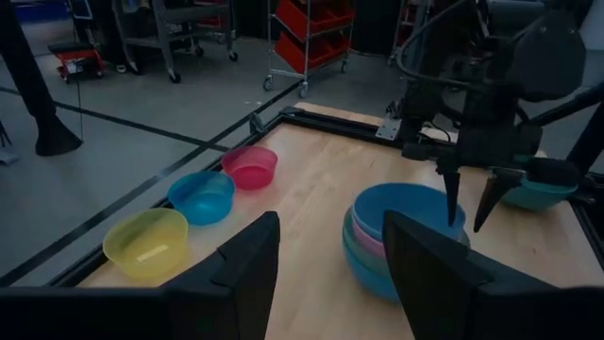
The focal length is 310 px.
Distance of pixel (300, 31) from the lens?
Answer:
I'd estimate 301.7 cm.
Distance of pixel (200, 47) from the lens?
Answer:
I'd estimate 452.8 cm.
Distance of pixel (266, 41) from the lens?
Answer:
I'd estimate 530.7 cm.
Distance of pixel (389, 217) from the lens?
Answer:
I'd estimate 10.1 cm.
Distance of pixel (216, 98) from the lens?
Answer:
I'd estimate 311.6 cm.
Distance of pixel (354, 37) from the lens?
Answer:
I'd estimate 453.2 cm.
